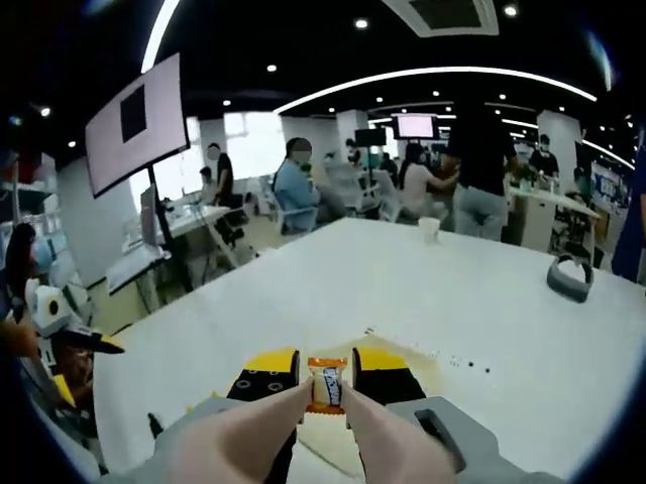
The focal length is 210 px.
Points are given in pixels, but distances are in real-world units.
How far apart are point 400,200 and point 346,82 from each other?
9.957ft

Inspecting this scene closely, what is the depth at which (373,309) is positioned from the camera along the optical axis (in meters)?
0.423

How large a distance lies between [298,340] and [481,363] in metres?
0.329

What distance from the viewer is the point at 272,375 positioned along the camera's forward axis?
7.2cm

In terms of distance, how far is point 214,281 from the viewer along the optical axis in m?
0.598

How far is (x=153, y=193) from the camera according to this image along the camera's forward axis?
0.517 m

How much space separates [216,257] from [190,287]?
1.977 meters

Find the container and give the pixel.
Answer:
[390,347]

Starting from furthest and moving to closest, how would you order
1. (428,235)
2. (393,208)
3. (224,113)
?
(224,113) > (393,208) > (428,235)

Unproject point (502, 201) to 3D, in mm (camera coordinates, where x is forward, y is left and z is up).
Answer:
(889, -995, 277)

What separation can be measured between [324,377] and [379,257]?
56.2 cm

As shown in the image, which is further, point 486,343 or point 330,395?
point 486,343

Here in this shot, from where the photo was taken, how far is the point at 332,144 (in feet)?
19.576

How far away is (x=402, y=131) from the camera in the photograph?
2.279 meters

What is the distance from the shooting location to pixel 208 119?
355.8 cm

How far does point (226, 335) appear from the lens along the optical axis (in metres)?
0.384

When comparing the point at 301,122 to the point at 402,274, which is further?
the point at 301,122

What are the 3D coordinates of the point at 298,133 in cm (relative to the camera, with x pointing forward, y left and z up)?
(519.5, 78.1, 317.9)
